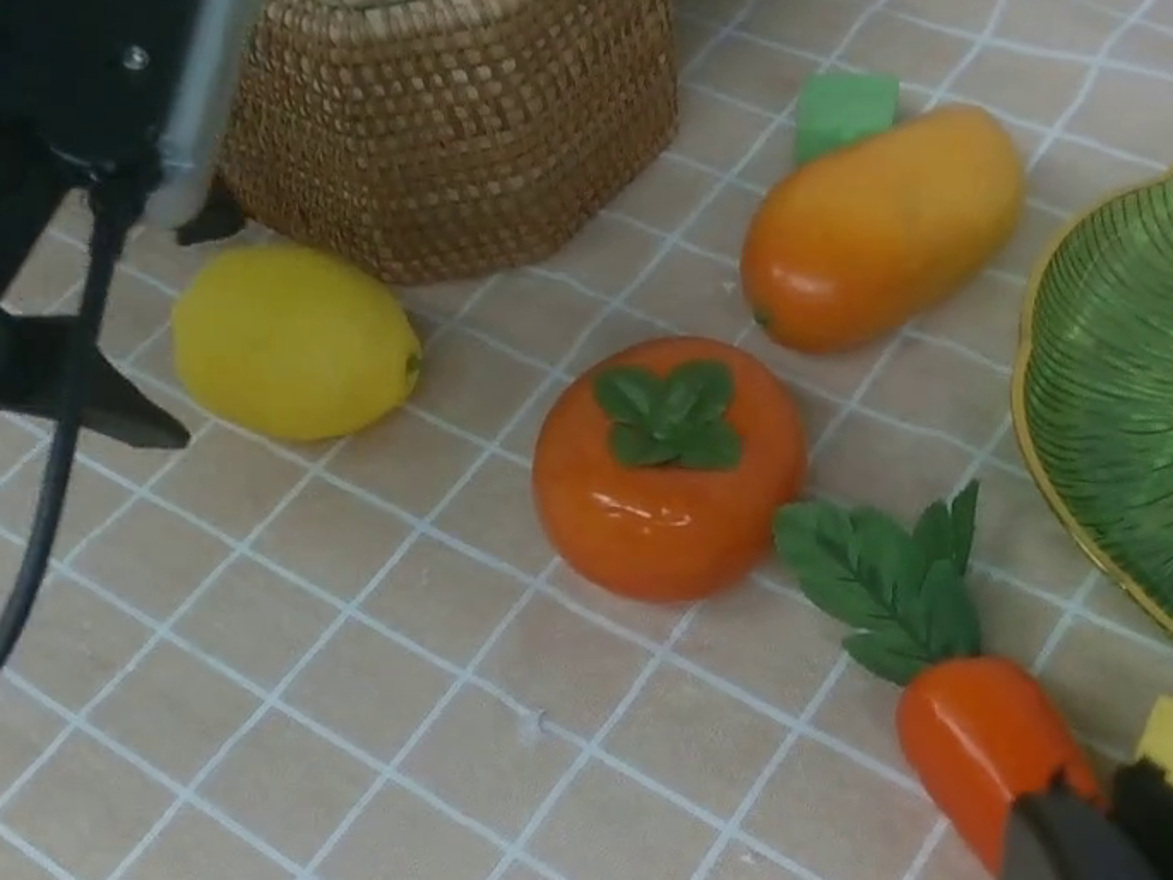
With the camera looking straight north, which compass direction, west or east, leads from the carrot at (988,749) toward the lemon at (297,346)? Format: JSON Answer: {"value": "west"}
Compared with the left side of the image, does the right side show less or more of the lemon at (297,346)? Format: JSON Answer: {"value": "less"}
